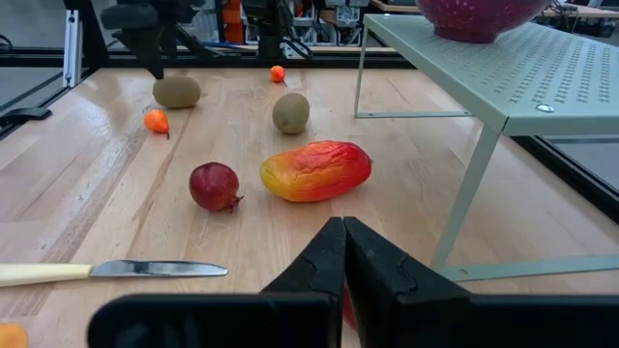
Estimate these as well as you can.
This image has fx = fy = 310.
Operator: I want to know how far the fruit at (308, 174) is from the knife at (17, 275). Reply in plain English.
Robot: The vector from the fruit at (308, 174) to the knife at (17, 275) has a length of 253 millimeters.
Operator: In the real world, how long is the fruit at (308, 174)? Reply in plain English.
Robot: Taking its longest dimension, the fruit at (308, 174) measures about 113 millimeters.
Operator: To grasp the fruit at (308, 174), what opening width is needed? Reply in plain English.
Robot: To grasp the fruit at (308, 174), the gripper must open about 61 millimeters.
